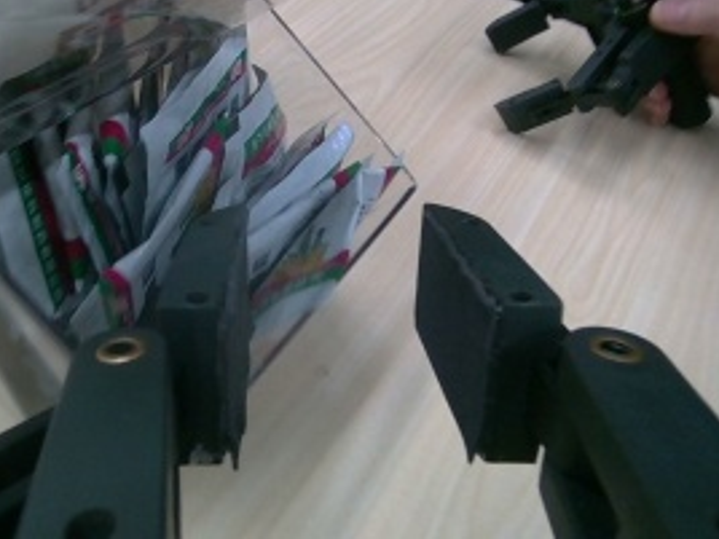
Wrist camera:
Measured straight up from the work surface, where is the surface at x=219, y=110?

10.9 cm

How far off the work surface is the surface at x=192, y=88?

12.1 cm

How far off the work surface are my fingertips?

13.2 cm

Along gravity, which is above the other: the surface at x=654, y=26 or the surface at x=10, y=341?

the surface at x=654, y=26

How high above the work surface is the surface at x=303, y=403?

0.0 cm

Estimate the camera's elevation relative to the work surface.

21.9 cm

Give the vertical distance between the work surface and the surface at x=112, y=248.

8.9 cm

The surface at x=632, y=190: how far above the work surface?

0.0 cm

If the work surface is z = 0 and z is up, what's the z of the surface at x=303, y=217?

8.7 cm

